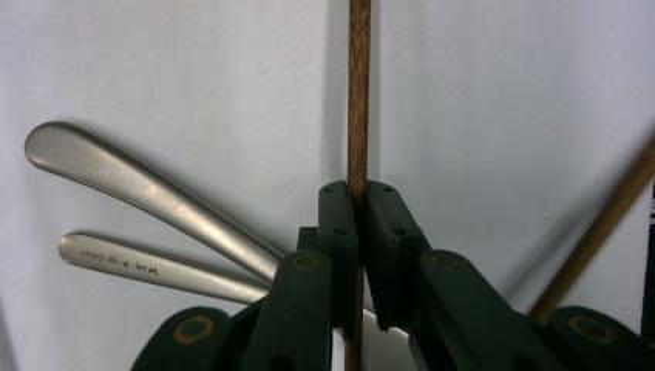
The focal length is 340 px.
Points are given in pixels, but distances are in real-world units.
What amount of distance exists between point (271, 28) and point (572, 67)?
3.89 inches

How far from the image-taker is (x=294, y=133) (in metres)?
0.115

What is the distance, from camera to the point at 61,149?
0.113m

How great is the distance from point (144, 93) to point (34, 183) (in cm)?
5.4

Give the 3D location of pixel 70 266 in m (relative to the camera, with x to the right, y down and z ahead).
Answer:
(-0.097, 0.031, 0.126)

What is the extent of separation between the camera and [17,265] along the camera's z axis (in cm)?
12.6

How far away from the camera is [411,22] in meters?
0.108

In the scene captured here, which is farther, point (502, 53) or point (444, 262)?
point (502, 53)

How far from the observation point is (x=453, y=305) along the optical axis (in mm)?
56

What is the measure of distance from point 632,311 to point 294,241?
12.5 cm

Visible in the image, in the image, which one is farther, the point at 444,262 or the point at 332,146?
the point at 332,146

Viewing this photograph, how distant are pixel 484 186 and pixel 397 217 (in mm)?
52

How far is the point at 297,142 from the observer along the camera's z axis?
115mm

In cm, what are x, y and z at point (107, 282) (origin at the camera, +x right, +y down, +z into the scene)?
(-8.4, 3.7, 12.6)

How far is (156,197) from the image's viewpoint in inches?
4.54

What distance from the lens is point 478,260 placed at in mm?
120
